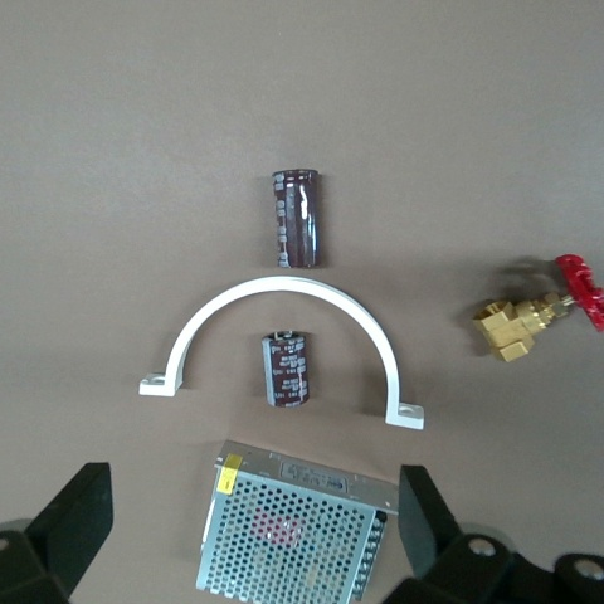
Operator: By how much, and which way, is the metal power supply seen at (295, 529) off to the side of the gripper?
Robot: Right by 1.6 cm.
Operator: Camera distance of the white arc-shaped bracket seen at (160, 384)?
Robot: 34.2 cm.
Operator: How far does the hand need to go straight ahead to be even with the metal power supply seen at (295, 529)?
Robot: 16.6 cm.
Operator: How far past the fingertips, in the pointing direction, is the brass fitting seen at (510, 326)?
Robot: 15.2 cm.
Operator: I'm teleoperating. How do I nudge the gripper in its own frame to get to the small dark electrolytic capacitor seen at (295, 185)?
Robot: Right by 1.6 cm / up by 12.5 cm / forward by 15.2 cm.
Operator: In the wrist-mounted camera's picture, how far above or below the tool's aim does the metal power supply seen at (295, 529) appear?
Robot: Down by 10.7 cm.
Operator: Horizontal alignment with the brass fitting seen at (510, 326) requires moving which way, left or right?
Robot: Right.
